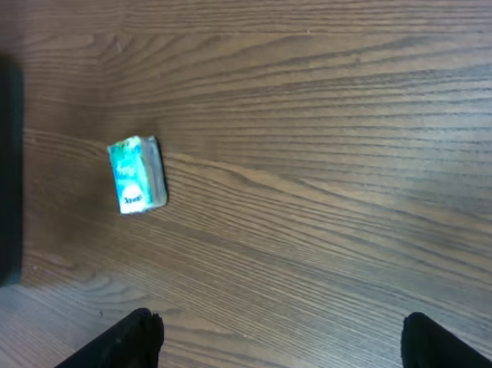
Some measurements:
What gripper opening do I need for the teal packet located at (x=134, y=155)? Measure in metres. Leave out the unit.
0.052
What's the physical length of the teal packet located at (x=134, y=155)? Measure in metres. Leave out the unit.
0.074
